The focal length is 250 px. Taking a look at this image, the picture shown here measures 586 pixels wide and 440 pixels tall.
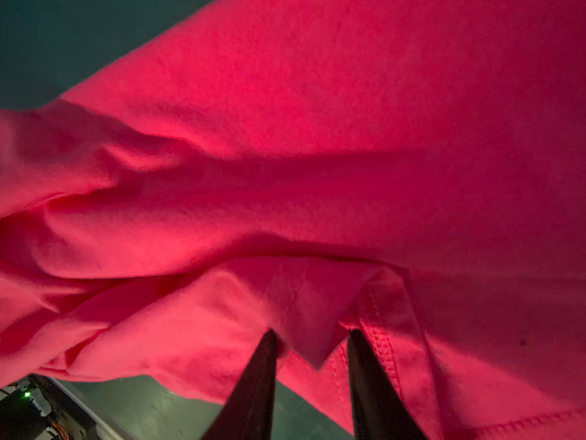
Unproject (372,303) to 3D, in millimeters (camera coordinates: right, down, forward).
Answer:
(32, 31, 98)

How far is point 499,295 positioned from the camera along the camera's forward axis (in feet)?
0.267

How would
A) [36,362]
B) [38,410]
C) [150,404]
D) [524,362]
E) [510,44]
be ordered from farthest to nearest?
[38,410]
[150,404]
[36,362]
[524,362]
[510,44]

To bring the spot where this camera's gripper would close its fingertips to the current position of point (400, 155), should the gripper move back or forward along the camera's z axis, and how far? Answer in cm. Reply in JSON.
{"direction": "back", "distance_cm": 1.8}

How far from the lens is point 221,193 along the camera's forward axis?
0.098m

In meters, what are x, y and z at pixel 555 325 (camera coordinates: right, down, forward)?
(0.085, 0.032, 0.076)

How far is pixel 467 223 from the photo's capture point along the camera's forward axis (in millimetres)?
73

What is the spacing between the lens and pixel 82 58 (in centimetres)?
12.7

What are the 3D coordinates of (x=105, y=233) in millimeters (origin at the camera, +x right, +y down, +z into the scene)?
(-77, 5, 106)

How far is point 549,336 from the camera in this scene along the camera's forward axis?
0.077 metres

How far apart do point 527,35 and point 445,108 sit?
0.022m

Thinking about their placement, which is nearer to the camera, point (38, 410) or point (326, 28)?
point (326, 28)

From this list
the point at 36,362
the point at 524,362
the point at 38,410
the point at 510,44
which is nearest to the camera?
the point at 510,44

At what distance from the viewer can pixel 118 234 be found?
0.105 metres

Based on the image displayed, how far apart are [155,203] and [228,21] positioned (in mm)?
69

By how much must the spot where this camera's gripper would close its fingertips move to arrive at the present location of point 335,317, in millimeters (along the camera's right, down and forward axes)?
(10, -17, -13)

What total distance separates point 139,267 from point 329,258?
82 millimetres

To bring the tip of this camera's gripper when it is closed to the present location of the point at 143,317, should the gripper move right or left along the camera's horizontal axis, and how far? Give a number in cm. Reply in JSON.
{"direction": "left", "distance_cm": 6.8}

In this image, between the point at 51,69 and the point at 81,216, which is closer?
the point at 81,216

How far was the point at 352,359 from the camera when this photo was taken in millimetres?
88

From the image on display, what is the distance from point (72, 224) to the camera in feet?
0.363

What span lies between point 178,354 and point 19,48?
0.616 feet

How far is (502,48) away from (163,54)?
0.113 meters

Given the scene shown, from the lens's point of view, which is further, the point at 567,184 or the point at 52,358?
the point at 52,358

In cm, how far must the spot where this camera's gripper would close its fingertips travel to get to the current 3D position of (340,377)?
3.4

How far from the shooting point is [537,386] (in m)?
0.084
